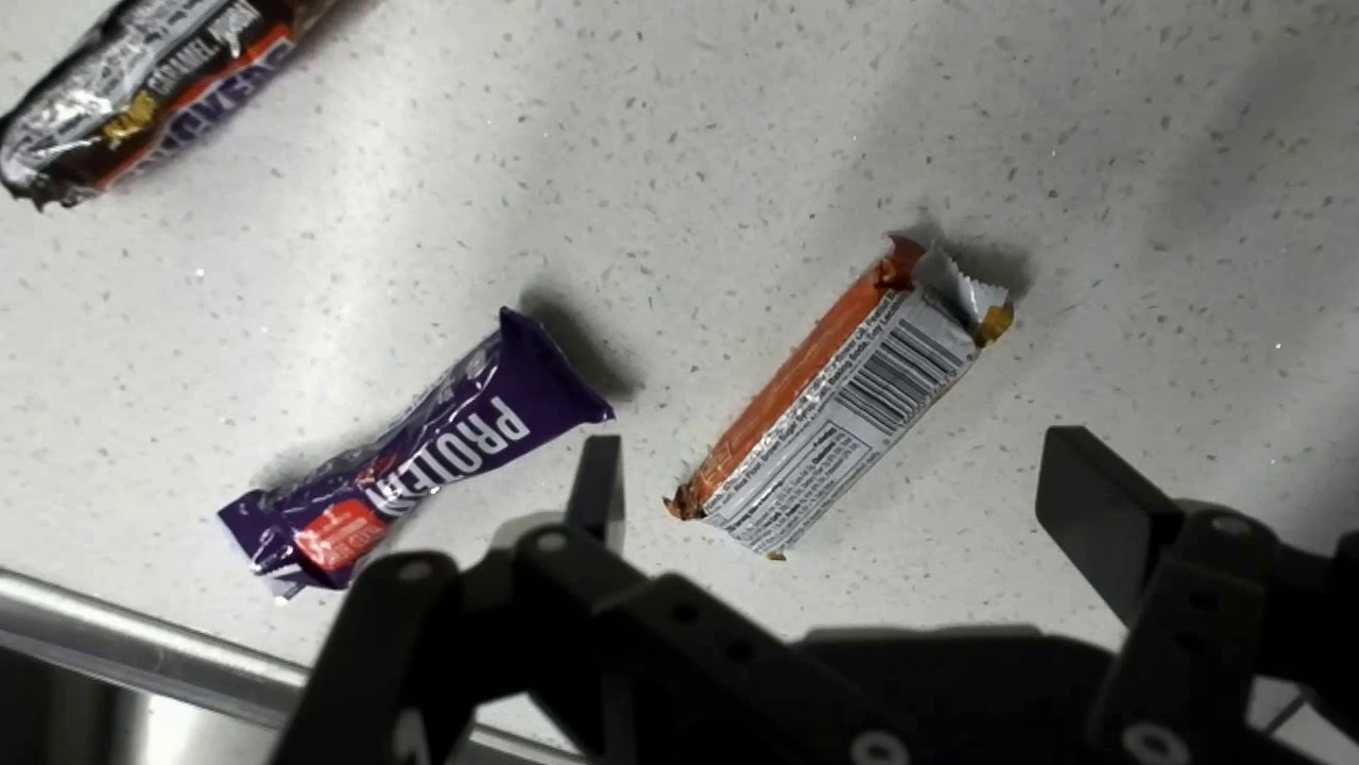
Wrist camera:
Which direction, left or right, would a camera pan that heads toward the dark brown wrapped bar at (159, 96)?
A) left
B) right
A
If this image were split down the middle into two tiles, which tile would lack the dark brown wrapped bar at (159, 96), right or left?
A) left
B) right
B
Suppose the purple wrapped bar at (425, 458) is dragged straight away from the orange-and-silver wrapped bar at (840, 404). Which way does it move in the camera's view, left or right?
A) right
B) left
B
